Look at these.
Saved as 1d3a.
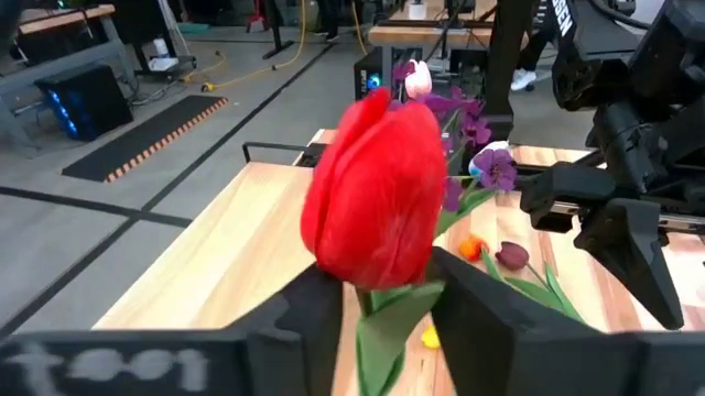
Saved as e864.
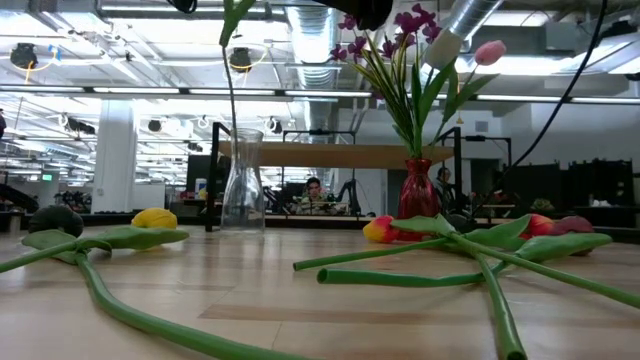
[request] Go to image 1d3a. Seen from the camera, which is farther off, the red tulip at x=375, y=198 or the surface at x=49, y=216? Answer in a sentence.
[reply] I'd go with the surface at x=49, y=216.
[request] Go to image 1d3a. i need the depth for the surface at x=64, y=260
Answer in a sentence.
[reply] The camera is 169.5 centimeters from the surface at x=64, y=260.
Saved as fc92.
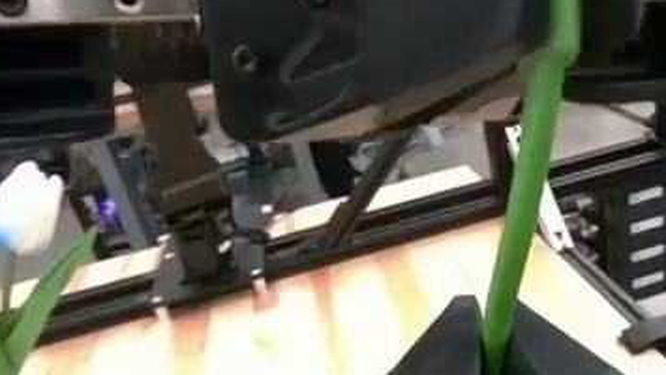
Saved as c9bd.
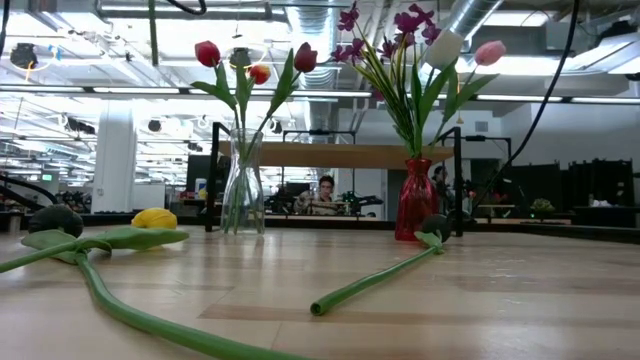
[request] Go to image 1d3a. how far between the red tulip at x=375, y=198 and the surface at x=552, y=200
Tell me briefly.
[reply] Around 21.6 centimeters, point to point.
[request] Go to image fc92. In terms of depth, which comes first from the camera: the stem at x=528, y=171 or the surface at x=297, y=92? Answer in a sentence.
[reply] The nearer one is the stem at x=528, y=171.
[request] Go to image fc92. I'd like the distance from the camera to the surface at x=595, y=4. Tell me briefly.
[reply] About 7.2 centimeters.
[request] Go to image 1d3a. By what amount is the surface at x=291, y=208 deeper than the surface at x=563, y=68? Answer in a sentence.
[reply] Depth difference is 10.5 centimeters.
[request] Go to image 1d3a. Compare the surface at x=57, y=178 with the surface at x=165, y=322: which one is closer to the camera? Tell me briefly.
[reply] Looks like the surface at x=165, y=322.
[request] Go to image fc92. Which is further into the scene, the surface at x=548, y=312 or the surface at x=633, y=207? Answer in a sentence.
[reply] The surface at x=633, y=207 is the farther one.
